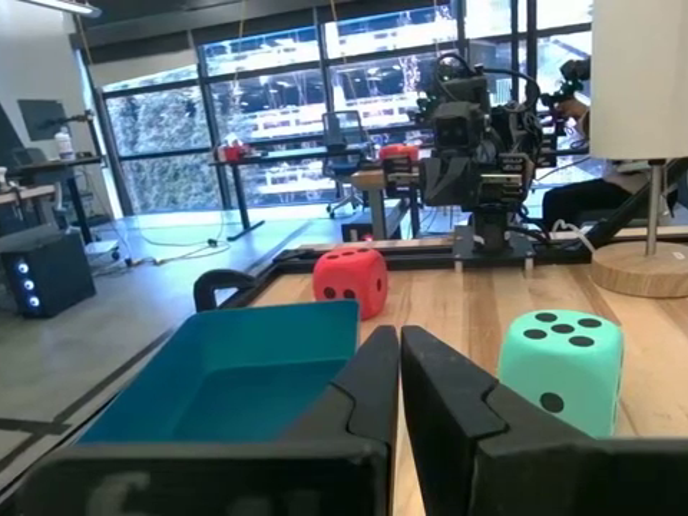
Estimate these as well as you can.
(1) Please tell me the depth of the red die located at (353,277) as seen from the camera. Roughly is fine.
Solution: About 0.6 m from the camera.
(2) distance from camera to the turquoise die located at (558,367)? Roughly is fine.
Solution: Looks like 0.3 m.
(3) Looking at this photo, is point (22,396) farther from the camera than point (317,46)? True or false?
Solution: false
